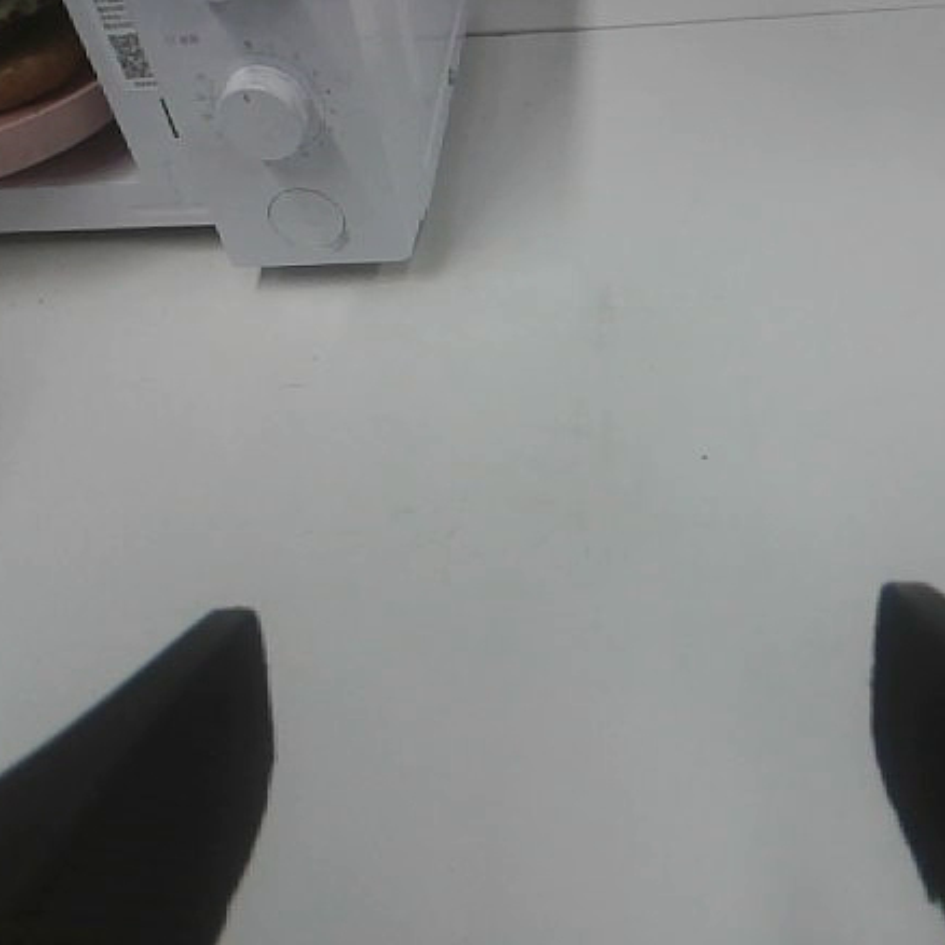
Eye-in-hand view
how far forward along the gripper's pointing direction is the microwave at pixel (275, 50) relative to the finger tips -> 37.0 cm.
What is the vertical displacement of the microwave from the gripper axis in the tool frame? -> Up by 4.9 cm.
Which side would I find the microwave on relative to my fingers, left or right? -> Left.
